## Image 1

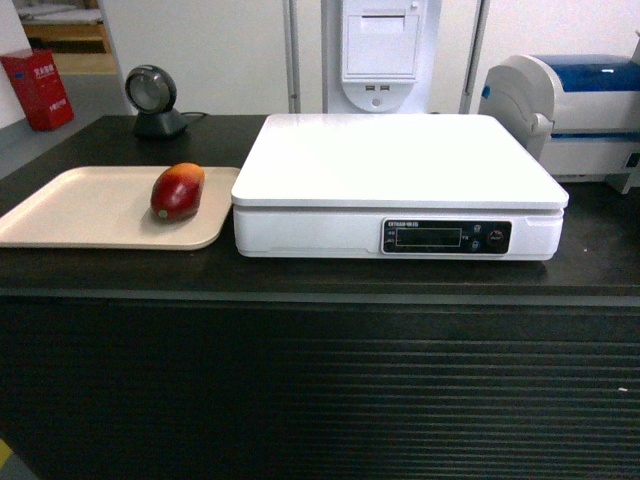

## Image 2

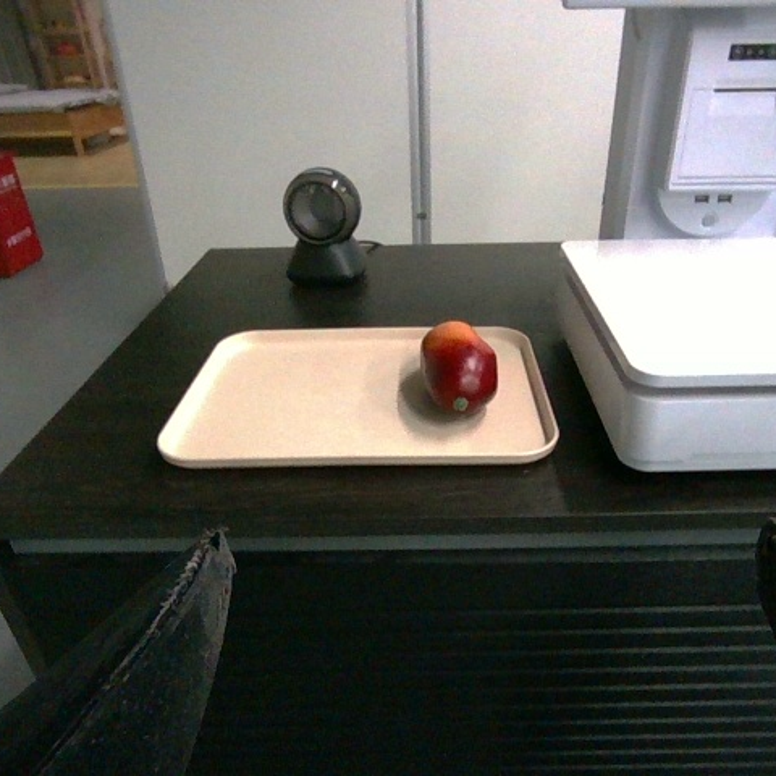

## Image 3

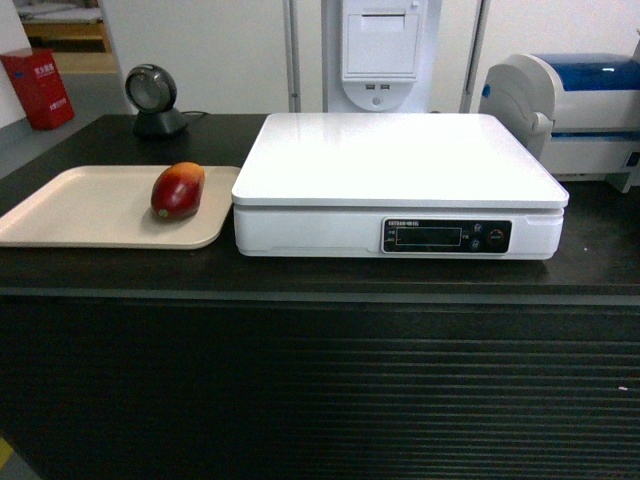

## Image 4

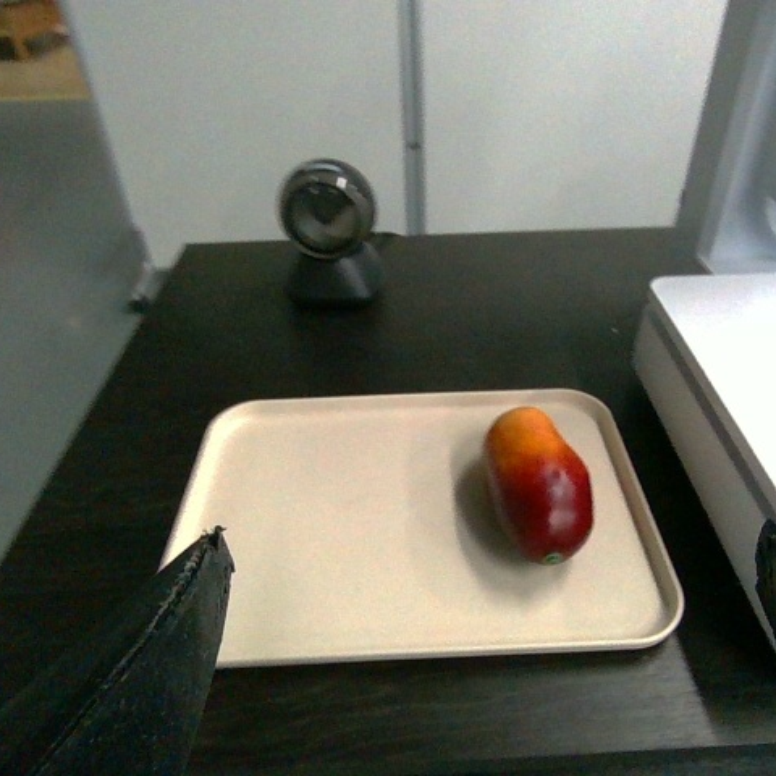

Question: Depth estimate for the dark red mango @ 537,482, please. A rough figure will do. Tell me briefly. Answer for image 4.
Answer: Roughly 376 millimetres from the viewpoint.

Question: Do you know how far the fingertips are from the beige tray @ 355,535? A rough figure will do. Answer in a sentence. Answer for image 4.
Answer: Distance is 328 millimetres.

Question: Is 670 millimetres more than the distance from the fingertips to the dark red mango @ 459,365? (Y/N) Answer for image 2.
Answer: Y

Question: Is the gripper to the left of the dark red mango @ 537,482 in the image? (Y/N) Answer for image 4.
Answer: Y

